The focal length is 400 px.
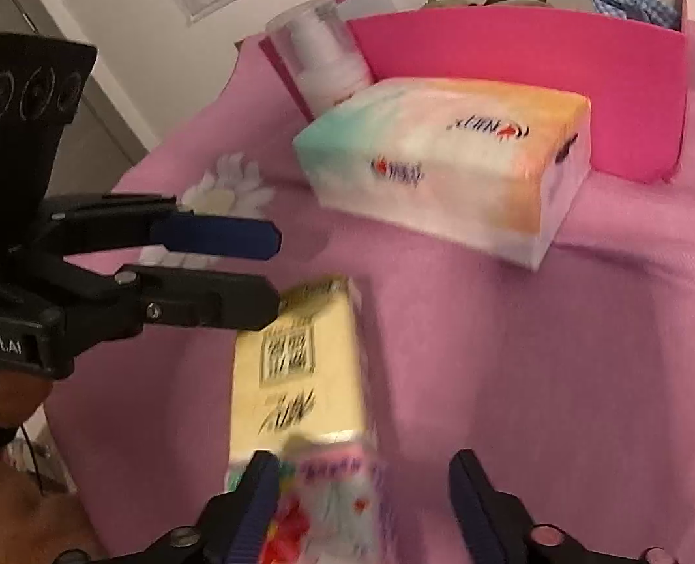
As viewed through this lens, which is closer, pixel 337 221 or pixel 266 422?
pixel 266 422

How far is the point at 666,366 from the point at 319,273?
16.4 centimetres

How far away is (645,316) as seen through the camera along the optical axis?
126 millimetres

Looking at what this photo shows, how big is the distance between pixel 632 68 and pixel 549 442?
16.3 cm

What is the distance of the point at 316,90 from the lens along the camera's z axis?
0.22 meters

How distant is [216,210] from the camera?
0.30 metres

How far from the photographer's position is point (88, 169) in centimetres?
120.6

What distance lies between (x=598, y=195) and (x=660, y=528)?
0.15 meters

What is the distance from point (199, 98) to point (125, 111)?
560 millimetres

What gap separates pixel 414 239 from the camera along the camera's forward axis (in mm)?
192

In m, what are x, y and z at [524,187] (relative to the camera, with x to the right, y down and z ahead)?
(0.061, -0.035, 0.128)

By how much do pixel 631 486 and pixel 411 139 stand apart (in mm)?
152

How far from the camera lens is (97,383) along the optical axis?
21.9cm

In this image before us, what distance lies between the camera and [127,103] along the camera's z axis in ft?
4.01

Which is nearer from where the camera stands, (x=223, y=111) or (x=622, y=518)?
(x=622, y=518)

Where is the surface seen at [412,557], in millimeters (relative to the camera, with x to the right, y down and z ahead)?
(21, 88, 106)

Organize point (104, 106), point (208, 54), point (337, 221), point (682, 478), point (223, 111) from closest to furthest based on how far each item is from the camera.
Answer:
point (682, 478), point (337, 221), point (223, 111), point (208, 54), point (104, 106)

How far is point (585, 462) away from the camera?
104 millimetres

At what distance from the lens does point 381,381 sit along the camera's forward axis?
152 millimetres

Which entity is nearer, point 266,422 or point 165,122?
point 266,422

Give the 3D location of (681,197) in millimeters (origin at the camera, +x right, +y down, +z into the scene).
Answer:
(169, -54, 151)

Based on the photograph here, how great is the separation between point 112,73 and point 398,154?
1502mm

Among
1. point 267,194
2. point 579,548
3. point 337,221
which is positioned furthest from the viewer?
point 267,194
